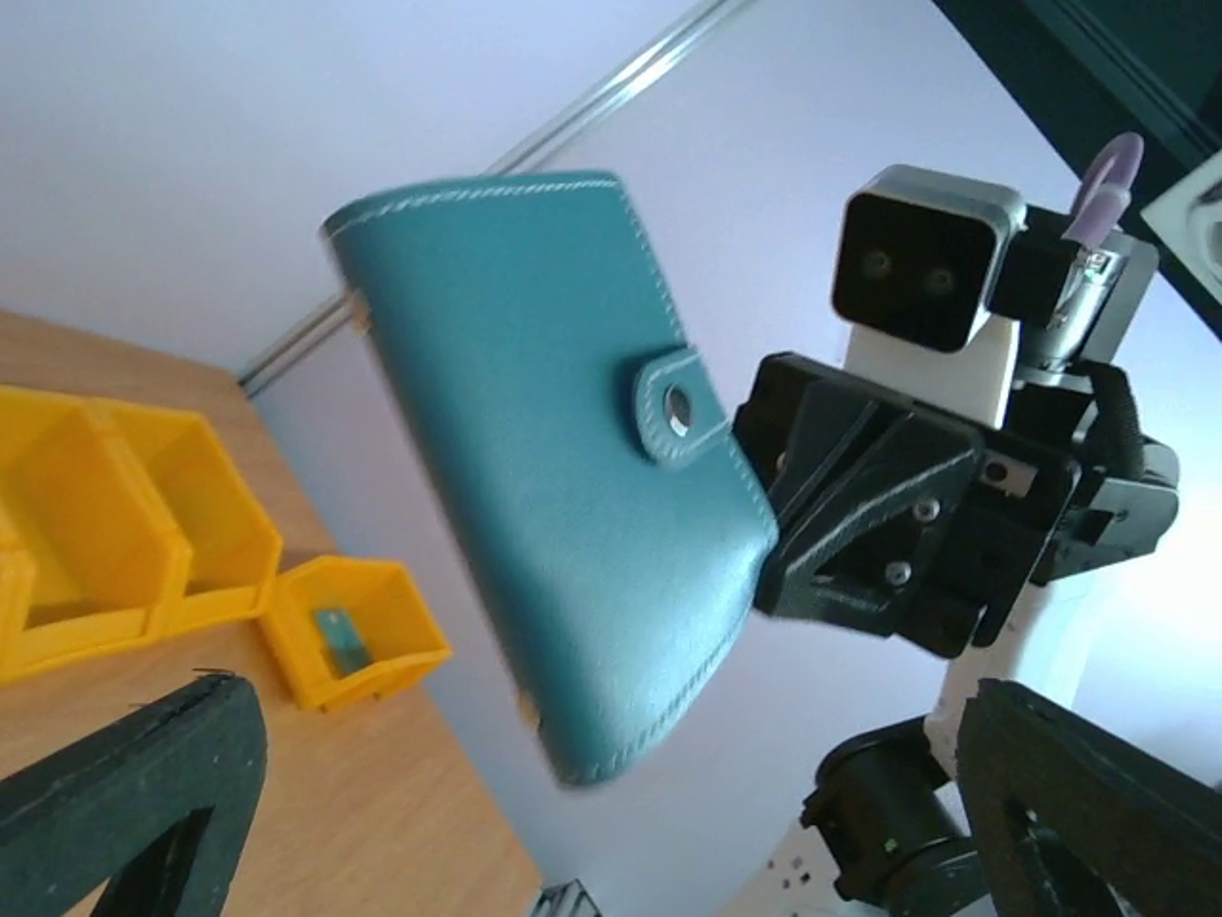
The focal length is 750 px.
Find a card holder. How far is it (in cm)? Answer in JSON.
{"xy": [604, 501], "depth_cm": 13.5}
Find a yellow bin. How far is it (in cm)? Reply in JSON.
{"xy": [371, 597], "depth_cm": 79.9}
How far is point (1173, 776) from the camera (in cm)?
6.6
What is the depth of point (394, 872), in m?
0.612
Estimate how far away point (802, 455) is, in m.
0.202
